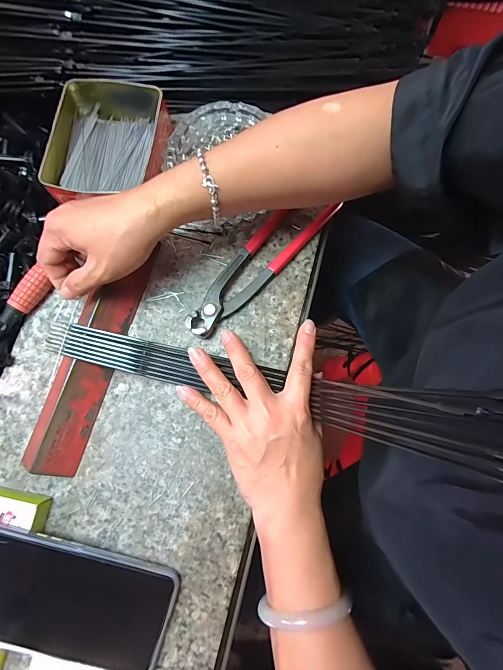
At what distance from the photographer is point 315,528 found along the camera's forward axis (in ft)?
0.86

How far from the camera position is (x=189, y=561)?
0.949 ft

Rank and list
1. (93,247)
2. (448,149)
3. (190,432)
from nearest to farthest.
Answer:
(448,149) < (93,247) < (190,432)

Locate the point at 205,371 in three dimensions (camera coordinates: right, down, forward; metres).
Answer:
(-0.040, 0.031, 0.298)

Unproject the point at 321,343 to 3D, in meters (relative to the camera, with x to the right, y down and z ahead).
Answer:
(0.226, 0.028, 1.124)

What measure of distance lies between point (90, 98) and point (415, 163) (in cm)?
32.8

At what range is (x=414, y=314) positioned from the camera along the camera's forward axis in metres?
0.48

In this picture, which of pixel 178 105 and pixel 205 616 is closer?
pixel 205 616

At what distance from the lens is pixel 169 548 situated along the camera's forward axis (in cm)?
29.1

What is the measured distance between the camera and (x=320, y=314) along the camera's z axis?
614 millimetres

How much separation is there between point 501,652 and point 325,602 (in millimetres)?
107

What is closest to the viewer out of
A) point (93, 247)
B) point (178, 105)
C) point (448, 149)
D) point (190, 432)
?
point (448, 149)

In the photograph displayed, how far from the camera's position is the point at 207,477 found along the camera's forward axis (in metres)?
0.30

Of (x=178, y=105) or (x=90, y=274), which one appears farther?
(x=178, y=105)

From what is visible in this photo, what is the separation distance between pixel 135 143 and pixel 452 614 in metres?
0.45

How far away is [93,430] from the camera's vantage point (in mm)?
314

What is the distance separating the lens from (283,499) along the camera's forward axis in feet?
0.87

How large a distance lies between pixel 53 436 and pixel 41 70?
35.2 cm

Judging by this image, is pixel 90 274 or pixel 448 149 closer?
pixel 448 149

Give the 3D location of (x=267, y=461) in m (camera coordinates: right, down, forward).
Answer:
(0.013, 0.099, 0.271)

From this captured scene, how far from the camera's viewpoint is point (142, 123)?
14.23 inches

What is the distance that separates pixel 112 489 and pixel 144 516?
0.04 meters

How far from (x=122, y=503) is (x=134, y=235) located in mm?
226
